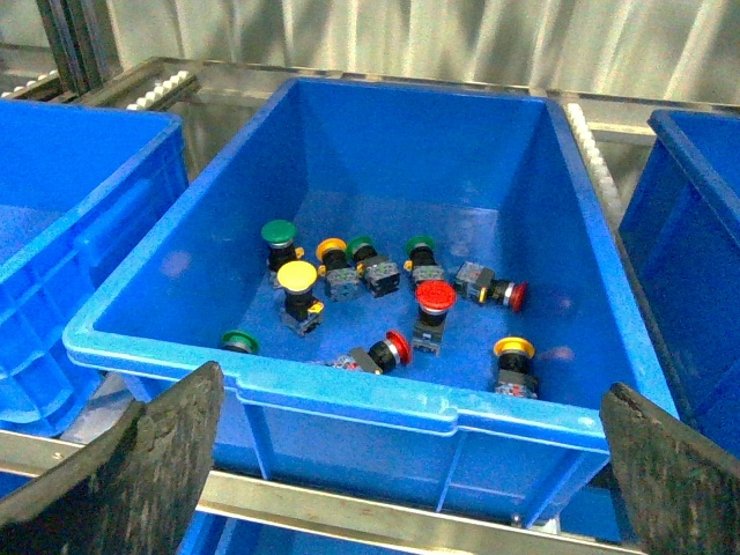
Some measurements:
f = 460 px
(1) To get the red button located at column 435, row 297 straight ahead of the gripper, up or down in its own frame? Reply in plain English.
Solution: Shift down.
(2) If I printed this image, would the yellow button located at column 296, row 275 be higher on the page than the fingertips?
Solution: Yes.
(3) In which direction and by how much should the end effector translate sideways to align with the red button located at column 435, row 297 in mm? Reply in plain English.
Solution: Estimate: 56 mm right.
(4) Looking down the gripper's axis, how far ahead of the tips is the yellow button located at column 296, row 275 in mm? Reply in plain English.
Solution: 328 mm.
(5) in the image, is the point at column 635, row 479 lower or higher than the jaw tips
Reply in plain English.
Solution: In the image, the point at column 635, row 479 appears lower than the jaw tips.
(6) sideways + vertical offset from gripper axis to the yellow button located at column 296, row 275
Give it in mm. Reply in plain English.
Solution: Move 81 mm left and 155 mm down.
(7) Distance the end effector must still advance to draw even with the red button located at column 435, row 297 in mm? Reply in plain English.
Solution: Something like 308 mm.
